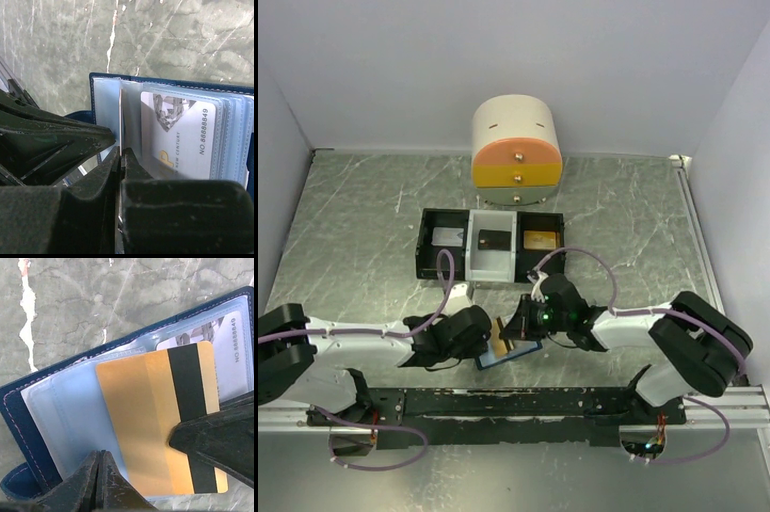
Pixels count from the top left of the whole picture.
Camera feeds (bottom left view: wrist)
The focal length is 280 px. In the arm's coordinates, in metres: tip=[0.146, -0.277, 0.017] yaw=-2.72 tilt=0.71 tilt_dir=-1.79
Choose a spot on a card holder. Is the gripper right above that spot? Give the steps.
Card holder: at (62, 422)
Where the gripper would land: (104, 451)
Error right in the image ≈ -0.026 m
Error up in the image ≈ 0.024 m
Image right, in the arm's axes = (cos(yaw), sin(yaw)) = (cos(-2.72), sin(-2.72)) = (-0.912, -0.409)
Image up, in the arm's axes = (-sin(yaw), cos(yaw)) = (0.409, -0.912)
Move = error right × image right + error up × image up = -0.026 × (-0.912, -0.409) + 0.024 × (0.409, -0.912) = (0.034, -0.011) m
Goal = tip + move = (0.146, -0.277) + (0.034, -0.011) = (0.180, -0.288) m
Distance to move = √(0.034² + (-0.011)²) = 0.036 m
Lined up (within 0.02 m)? 0.036 ≥ 0.02, so no
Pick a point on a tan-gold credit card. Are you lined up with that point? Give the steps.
Tan-gold credit card: at (144, 408)
Where the gripper would land: (104, 451)
Error right in the image ≈ 0.013 m
Error up in the image ≈ 0.029 m
Image right, in the arm's axes = (cos(yaw), sin(yaw)) = (cos(-2.72), sin(-2.72)) = (-0.912, -0.409)
Image up, in the arm's axes = (-sin(yaw), cos(yaw)) = (0.409, -0.912)
Move = error right × image right + error up × image up = 0.013 × (-0.912, -0.409) + 0.029 × (0.409, -0.912) = (0.000, -0.032) m
Goal = tip + move = (0.146, -0.277) + (0.000, -0.032) = (0.146, -0.309) m
Distance to move = √(0.000² + (-0.032)²) = 0.032 m
Lined up (within 0.02 m)? 0.032 ≥ 0.02, so no
